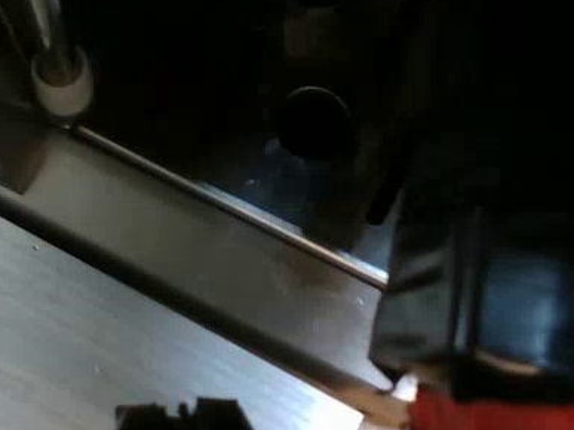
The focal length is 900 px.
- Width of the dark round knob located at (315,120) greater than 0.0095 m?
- yes
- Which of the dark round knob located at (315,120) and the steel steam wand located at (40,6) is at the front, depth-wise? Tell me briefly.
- The steel steam wand, by the look of it.
